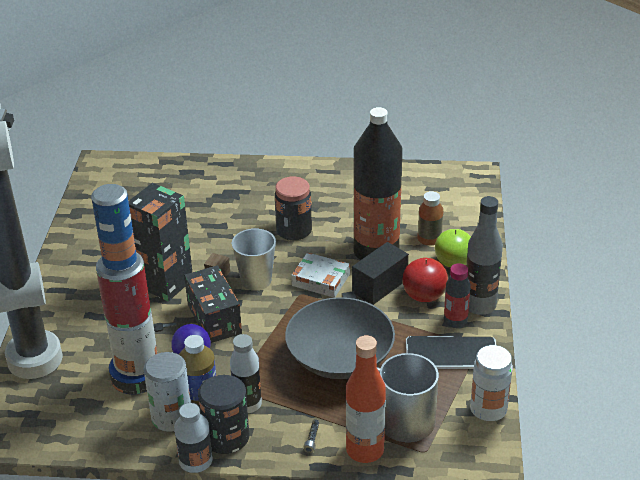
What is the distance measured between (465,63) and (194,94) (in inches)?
41.03

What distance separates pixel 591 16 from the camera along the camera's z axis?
185.74 inches

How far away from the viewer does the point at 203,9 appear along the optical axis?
188.61 inches

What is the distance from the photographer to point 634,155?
12.947ft

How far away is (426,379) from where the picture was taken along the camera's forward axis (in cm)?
186.0

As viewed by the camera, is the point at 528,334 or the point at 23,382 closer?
the point at 23,382

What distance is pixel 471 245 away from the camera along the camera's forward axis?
2001 mm

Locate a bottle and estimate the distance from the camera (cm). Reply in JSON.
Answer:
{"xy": [376, 186], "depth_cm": 207.6}

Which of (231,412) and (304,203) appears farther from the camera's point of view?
(304,203)

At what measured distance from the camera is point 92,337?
2.046 m

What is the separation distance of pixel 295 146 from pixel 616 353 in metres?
1.376

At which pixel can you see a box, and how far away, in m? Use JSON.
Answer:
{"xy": [379, 273], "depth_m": 2.070}

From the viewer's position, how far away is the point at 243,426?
181.2cm

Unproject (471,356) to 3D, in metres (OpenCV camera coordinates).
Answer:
(0.259, 0.199, 1.979)

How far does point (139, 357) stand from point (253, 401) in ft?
0.655

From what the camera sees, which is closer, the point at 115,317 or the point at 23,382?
the point at 115,317

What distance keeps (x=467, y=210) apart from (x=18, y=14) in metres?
2.440

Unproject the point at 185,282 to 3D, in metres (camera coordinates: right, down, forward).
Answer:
(-0.240, 0.076, 2.072)

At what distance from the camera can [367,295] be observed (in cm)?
209.6
